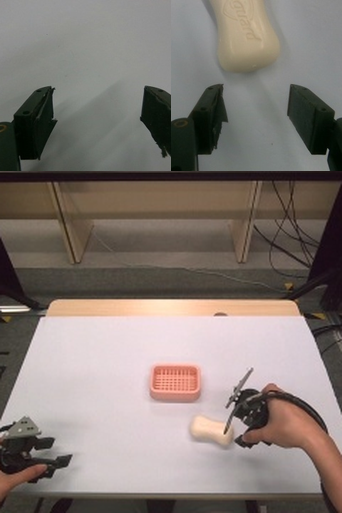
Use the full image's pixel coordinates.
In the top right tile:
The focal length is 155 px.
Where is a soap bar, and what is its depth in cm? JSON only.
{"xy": [247, 33], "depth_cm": 11.8}
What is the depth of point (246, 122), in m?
0.159
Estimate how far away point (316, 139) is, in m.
0.073
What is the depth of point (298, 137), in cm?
16.0
